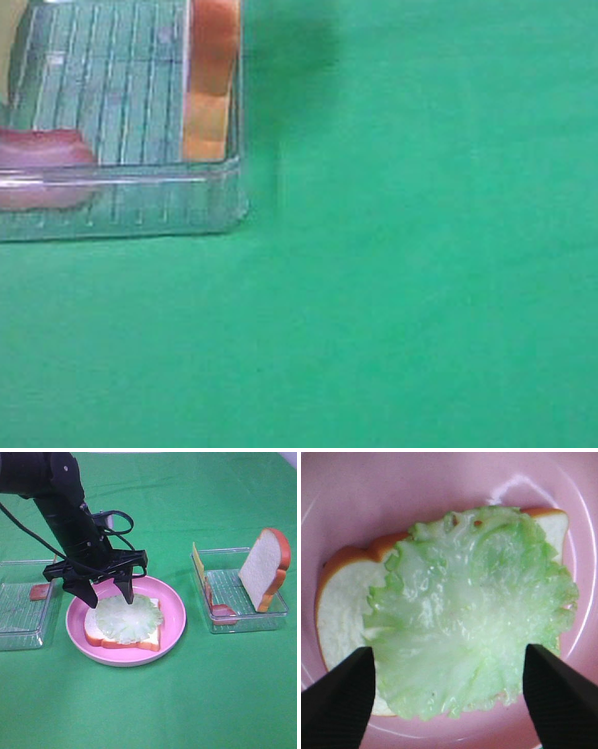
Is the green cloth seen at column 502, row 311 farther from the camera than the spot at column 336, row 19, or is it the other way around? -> the spot at column 336, row 19
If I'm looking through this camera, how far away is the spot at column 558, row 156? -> 20.2 inches
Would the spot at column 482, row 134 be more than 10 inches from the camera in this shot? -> yes
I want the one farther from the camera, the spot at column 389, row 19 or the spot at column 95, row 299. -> the spot at column 389, row 19
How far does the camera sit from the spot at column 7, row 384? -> 17.2 inches
